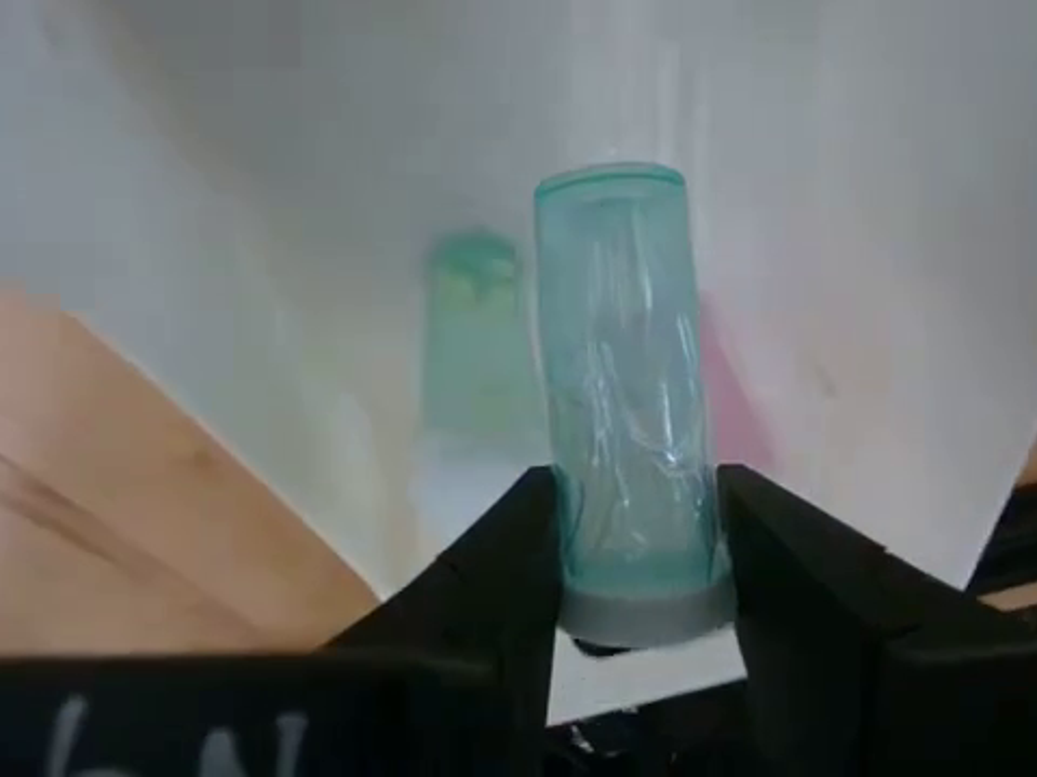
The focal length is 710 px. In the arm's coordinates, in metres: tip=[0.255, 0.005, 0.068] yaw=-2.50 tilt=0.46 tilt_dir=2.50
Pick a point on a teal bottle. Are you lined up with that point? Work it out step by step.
Teal bottle: pixel (629, 389)
Where the gripper would land: (576, 221)
Gap right in the image ≈ -0.002 m
Gap up in the image ≈ 0.019 m (measured in the arm's xy plane; from this camera angle, the point appears below the landing spot)
Image right, in the arm's axes = (cos(yaw), sin(yaw)) = (cos(-2.50), sin(-2.50)) = (-0.801, -0.598)
Image up, in the arm's axes = (-sin(yaw), cos(yaw)) = (0.598, -0.801)
Move = gap right × image right + gap up × image up = -0.002 × (-0.801, -0.598) + 0.019 × (0.598, -0.801) = (0.013, -0.014) m
Target = tip + move = (0.255, 0.005) + (0.013, -0.014) = (0.268, -0.009) m
Length of the move = √(0.013² + (-0.014)²) = 0.019 m
Lined up (within 0.02 m)? 0.019 < 0.02, so yes
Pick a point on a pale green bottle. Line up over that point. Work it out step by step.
Pale green bottle: pixel (472, 324)
Where the gripper would land: (576, 221)
Gap right in the image ≈ -0.027 m
Gap up in the image ≈ -0.027 m
Image right, in the arm's axes = (cos(yaw), sin(yaw)) = (cos(-2.50), sin(-2.50)) = (-0.801, -0.598)
Image up, in the arm's axes = (-sin(yaw), cos(yaw)) = (0.598, -0.801)
Move = gap right × image right + gap up × image up = -0.027 × (-0.801, -0.598) + (-0.027) × (0.598, -0.801) = (0.005, 0.038) m
Target = tip + move = (0.255, 0.005) + (0.005, 0.038) = (0.260, 0.043) m
Length of the move = √(0.005² + 0.038²) = 0.038 m
Lined up before moving (within 0.02 m)? 0.038 ≥ 0.02, so no
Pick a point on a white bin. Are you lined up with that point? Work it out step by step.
White bin: pixel (925, 240)
Where the gripper would land: (576, 221)
Gap right in the image ≈ 0.095 m
Gap up in the image ≈ -0.016 m
Image right, in the arm's axes = (cos(yaw), sin(yaw)) = (cos(-2.50), sin(-2.50)) = (-0.801, -0.598)
Image up, in the arm's axes = (-sin(yaw), cos(yaw)) = (0.598, -0.801)
Move = gap right × image right + gap up × image up = 0.095 × (-0.801, -0.598) + (-0.016) × (0.598, -0.801) = (-0.086, -0.044) m
Target = tip + move = (0.255, 0.005) + (-0.086, -0.044) = (0.169, -0.039) m
Length of the move = √((-0.086)² + (-0.044)²) = 0.097 m
Lined up (within 0.02 m)? 0.097 ≥ 0.02, so no
